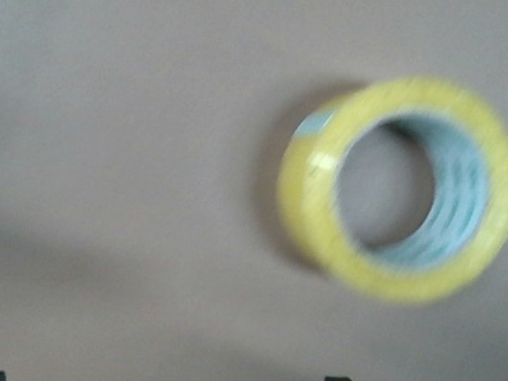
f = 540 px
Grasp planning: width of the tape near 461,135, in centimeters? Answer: approximately 11.9 cm
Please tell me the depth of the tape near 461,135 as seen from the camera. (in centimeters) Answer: approximately 26.9 cm
